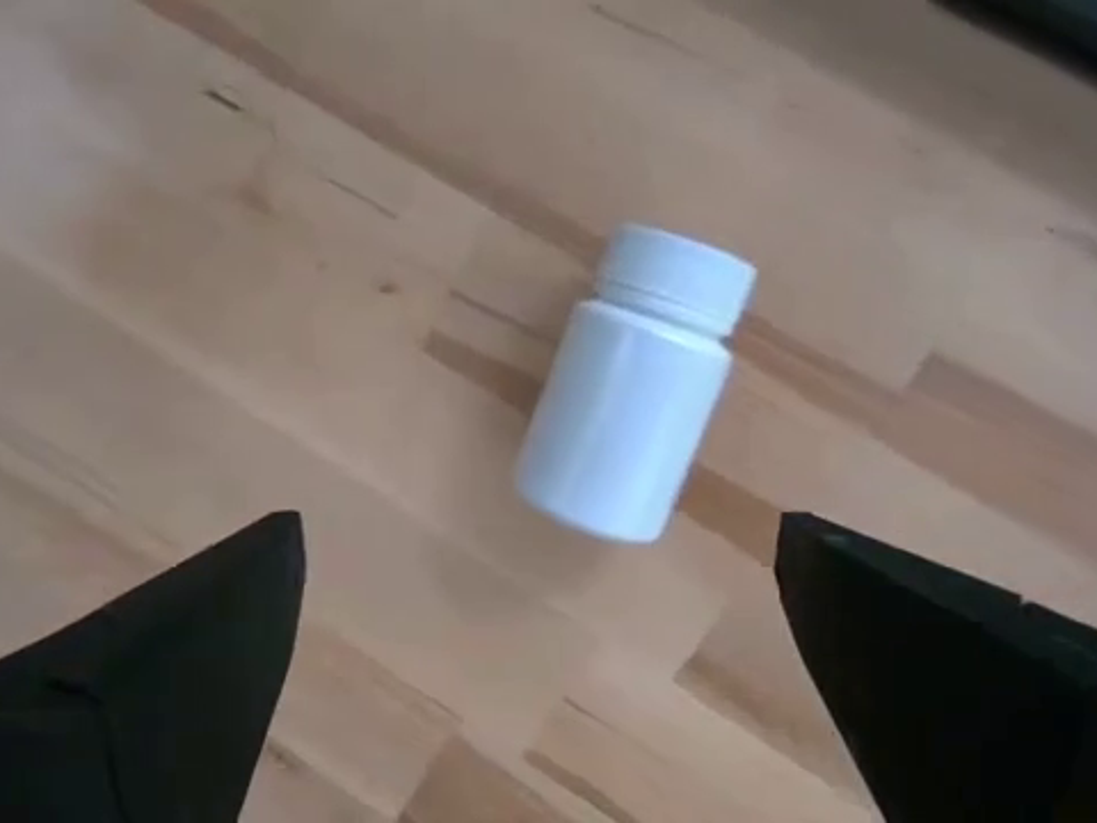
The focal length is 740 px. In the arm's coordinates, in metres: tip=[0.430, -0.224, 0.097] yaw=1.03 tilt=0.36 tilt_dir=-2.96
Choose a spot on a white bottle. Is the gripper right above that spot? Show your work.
White bottle: pixel (643, 362)
Spot straight below the gripper: (595, 470)
Gap right in the picture ≈ 0.010 m
Gap up in the picture ≈ 0.025 m
Picture right, in the arm's axes = (cos(yaw), sin(yaw)) = (cos(1.03), sin(1.03)) = (0.515, 0.857)
Picture up, in the arm's axes = (-sin(yaw), cos(yaw)) = (-0.857, 0.515)
Move = gap right * picture right + gap up * picture up = 0.010 * (0.515, 0.857) + 0.025 * (-0.857, 0.515) = (-0.016, 0.021) m
Goal = tip + move = (0.430, -0.224) + (-0.016, 0.021) = (0.414, -0.203) m
Distance to move = sqrt((-0.016)^2 + 0.021^2) = 0.026 m
Lined up (within 0.02 m)? 0.026 >= 0.02, so no
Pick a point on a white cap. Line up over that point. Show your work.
White cap: pixel (675, 277)
Spot straight below the gripper: (595, 470)
Gap right in the picture ≈ 0.017 m
Gap up in the picture ≈ 0.043 m
Picture right, in the arm's axes = (cos(yaw), sin(yaw)) = (cos(1.03), sin(1.03)) = (0.515, 0.857)
Picture up, in the arm's axes = (-sin(yaw), cos(yaw)) = (-0.857, 0.515)
Move = gap right * picture right + gap up * picture up = 0.017 * (0.515, 0.857) + 0.043 * (-0.857, 0.515) = (-0.028, 0.037) m
Goal = tip + move = (0.430, -0.224) + (-0.028, 0.037) = (0.402, -0.187) m
Distance to move = sqrt((-0.028)^2 + 0.037^2) = 0.046 m
Lined up before the move (within 0.02 m)? 0.046 >= 0.02, so no
